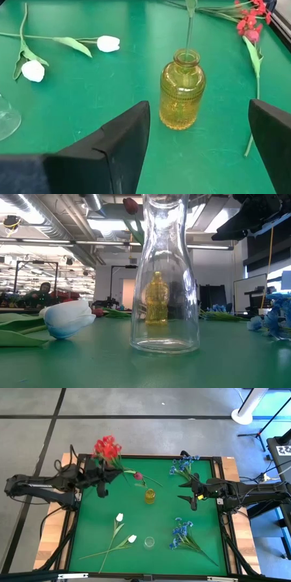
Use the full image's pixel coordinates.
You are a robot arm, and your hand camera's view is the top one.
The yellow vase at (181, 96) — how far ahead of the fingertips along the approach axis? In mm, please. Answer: 156
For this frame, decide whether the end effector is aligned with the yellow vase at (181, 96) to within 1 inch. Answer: no
